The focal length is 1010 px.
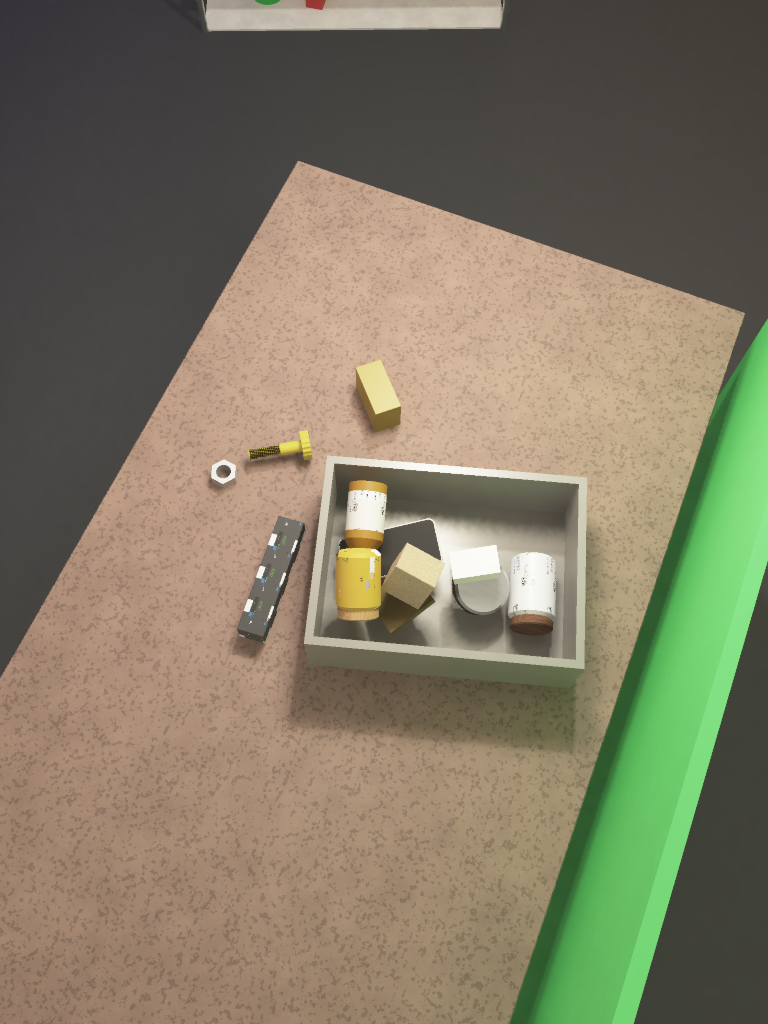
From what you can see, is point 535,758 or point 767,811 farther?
point 767,811

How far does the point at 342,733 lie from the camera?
4.973ft

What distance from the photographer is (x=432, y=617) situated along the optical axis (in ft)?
5.195

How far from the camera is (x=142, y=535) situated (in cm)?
163.6

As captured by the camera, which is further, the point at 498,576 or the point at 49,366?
the point at 49,366

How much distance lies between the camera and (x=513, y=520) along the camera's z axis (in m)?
1.648

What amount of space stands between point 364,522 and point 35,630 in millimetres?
543

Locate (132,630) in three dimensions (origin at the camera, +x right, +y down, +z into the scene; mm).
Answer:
(-391, 184, 1575)

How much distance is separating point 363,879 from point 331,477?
0.587 m

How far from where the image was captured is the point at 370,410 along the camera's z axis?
5.533ft

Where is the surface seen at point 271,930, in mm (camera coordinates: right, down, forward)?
(-157, 583, 1410)

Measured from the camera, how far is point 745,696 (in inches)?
89.19

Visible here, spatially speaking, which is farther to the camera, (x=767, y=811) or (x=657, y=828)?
(x=767, y=811)

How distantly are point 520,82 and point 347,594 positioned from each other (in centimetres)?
208.7

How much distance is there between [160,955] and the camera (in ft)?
4.581

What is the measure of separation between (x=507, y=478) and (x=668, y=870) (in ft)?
2.143

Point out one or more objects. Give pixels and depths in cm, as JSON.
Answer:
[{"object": "jar", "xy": [532, 593], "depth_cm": 152.5}, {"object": "block", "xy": [378, 396], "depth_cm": 166.5}]

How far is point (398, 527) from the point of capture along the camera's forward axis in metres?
1.568
